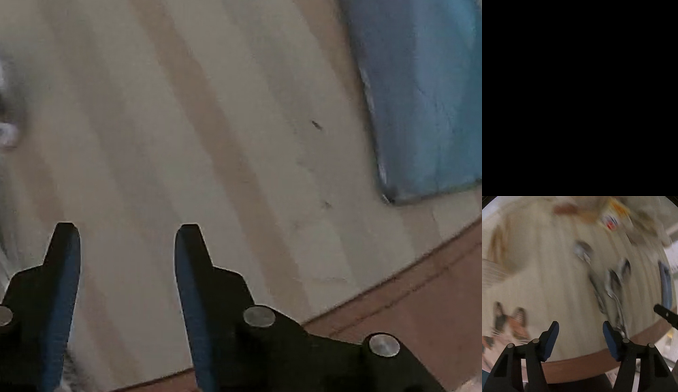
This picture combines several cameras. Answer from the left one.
**Question:** quick q: the spot at 234,55 under 40 centimetres from the cam? Write 1 for yes and 0 for no.
**Answer:** 1

**Question:** From where this photo was taken, how far away is the blue phone located at 423,28? Roughly is fine.
**Answer:** 16 centimetres

**Question:** Compute the norm of the vector from the blue phone located at 423,28 to the spot at 320,161. Roughly is fine.
**Answer:** 7 centimetres

**Question:** Distance from the spot at 381,247 to the spot at 371,294? Roughly is fine.
**Answer:** 2 centimetres

**Question:** Distance of the spot at 157,155 from the lens? Roughly is fine.
**Answer:** 17 centimetres

**Question:** How far is the spot at 371,294 from where the picture was taken? Roughly is fine.
**Answer:** 17 centimetres

**Question:** How much distance separates the camera from the spot at 469,191? Roughly is fine.
**Answer:** 17 centimetres

